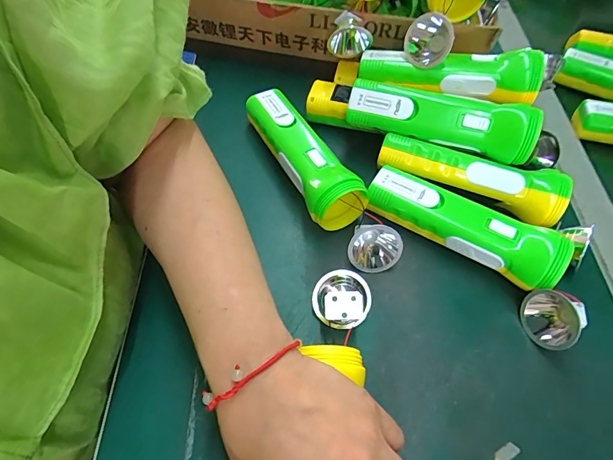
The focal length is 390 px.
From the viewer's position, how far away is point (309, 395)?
0.20m

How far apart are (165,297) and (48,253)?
0.398ft

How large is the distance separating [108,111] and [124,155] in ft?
0.18

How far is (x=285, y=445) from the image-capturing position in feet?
0.62

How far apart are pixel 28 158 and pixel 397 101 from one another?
28.7 centimetres

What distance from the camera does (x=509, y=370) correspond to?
0.980 ft

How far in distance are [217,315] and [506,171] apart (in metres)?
0.28

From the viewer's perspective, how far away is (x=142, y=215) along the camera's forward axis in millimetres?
258

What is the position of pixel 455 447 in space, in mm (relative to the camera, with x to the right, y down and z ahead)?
(104, 151, 271)

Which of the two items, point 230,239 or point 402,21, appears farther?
point 402,21

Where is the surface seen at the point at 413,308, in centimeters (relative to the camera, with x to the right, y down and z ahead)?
(8.8, 6.4, 32.1)

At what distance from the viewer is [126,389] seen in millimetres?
294

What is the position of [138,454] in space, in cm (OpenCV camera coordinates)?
(-12.0, 16.1, 28.0)

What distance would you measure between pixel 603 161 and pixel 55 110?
0.56 m

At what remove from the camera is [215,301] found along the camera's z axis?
0.21 metres

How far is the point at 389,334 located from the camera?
1.010ft

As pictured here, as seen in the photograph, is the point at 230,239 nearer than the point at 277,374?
No

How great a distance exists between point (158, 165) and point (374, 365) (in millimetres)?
211

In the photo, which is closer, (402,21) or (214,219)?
(214,219)

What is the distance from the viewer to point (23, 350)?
0.18 meters

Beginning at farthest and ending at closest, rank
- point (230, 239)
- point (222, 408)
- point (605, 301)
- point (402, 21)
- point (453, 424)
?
1. point (402, 21)
2. point (605, 301)
3. point (453, 424)
4. point (230, 239)
5. point (222, 408)

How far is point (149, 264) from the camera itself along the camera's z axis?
30.2cm

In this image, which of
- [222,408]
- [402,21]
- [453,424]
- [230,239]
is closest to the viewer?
[222,408]
